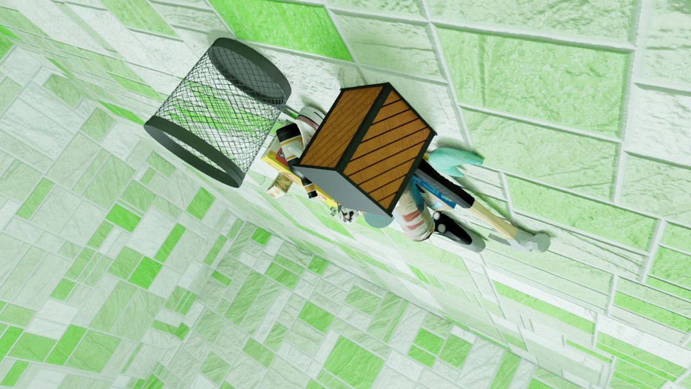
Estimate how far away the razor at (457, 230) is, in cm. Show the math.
Opposite edges: (433, 221), (485, 245)
Real size across the line of sight ≈ 14.2 cm
Apparent size = sqrt((485 - 433)^2 + (245 - 221)^2) = 57 px
Focal length ≈ 500 px
Distance from the camera = focal length * real size / apparent size = 500 * 14.2 / 57 = 124.6 cm
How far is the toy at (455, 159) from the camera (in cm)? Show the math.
Opposite edges: (429, 153), (481, 165)
Real size across the line of sight ≈ 9.8 cm
Apparent size = sqrt((481 - 429)^2 + (165 - 153)^2) = 53 px
Distance from the camera = focal length * real size / apparent size = 500 * 9.8 / 53 = 92.5 cm
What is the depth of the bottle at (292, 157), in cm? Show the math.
Opposite edges: (285, 125), (311, 198)
Real size across the line of sight ≈ 18.5 cm
Apparent size = sqrt((311 - 285)^2 + (198 - 125)^2) = 77 px
Distance from the camera = focal length * real size / apparent size = 500 * 18.5 / 77 = 120.1 cm
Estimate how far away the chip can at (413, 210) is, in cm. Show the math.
Opposite edges: (404, 190), (428, 238)
Real size across the line of sight ≈ 11.7 cm
Apparent size = sqrt((428 - 404)^2 + (238 - 190)^2) = 54 px
Distance from the camera = focal length * real size / apparent size = 500 * 11.7 / 54 = 108.3 cm
